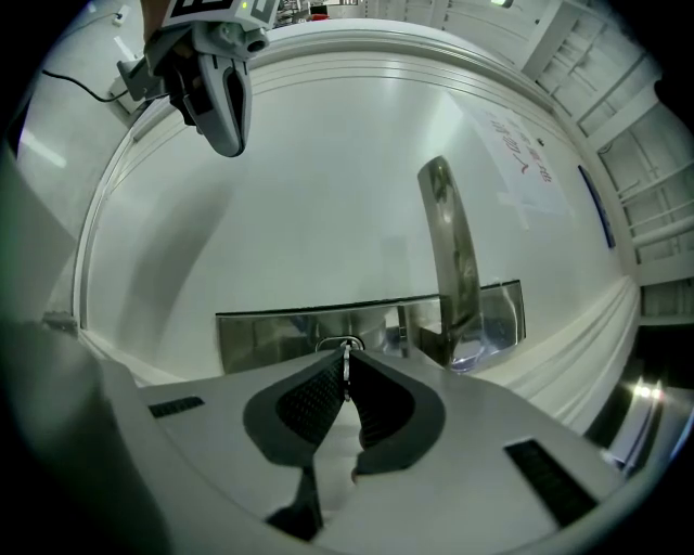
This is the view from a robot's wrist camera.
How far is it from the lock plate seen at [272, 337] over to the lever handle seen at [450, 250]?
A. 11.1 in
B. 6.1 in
B.
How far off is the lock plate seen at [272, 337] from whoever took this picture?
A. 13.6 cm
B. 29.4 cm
A.
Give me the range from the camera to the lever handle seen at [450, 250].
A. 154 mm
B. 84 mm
B.
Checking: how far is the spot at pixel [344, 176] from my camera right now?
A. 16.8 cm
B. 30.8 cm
A.
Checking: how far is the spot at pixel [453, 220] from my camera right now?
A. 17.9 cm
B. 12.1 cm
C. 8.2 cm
C.
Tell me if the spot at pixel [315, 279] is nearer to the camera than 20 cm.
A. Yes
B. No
A.
